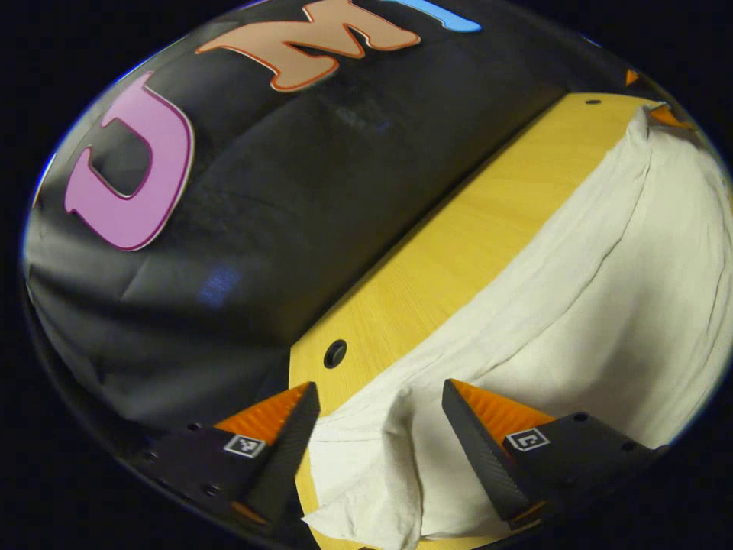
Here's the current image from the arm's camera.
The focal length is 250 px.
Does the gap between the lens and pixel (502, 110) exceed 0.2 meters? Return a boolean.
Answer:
true
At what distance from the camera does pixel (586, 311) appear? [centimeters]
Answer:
around 12.2 centimeters
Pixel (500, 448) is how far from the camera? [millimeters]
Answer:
around 60 millimeters
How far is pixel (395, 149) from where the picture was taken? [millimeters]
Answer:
around 330 millimeters
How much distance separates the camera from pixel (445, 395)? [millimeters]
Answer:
around 131 millimeters
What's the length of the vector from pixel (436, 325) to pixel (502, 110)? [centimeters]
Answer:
around 49.2 centimeters
